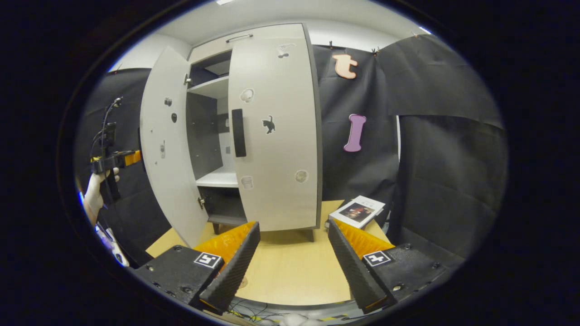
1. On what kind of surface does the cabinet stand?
It stands on a light wood-coloured surface.
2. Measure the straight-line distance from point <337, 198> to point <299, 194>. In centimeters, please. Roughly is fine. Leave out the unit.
71
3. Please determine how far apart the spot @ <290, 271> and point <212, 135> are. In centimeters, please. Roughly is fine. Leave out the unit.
77
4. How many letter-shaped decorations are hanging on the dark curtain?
Two letters.
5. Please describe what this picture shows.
A wide-angle view past two black and orange gripper fingers shows a light grey cabinet with its left door open, a book to its right, and letter shapes on a dark curtain behind it.
